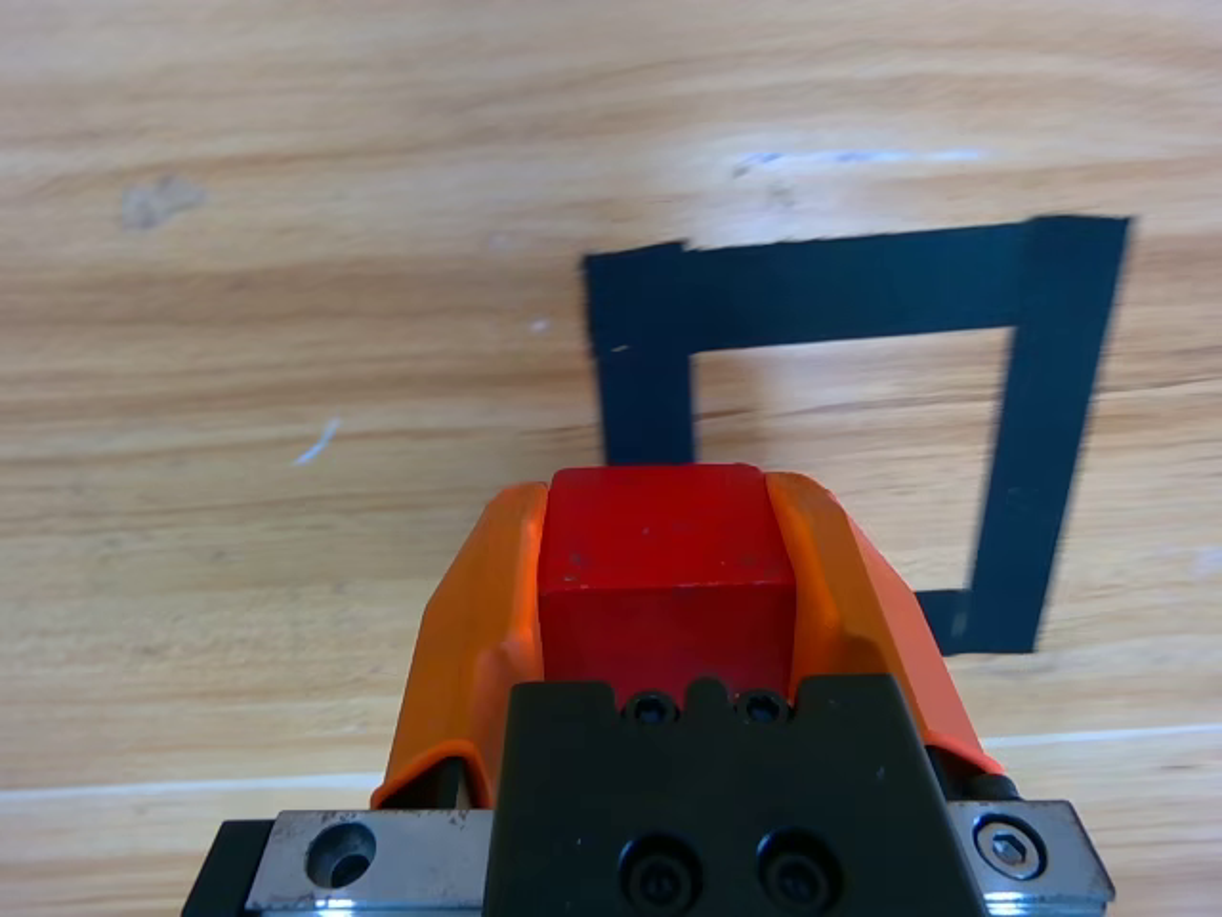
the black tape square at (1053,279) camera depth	0.143 m.
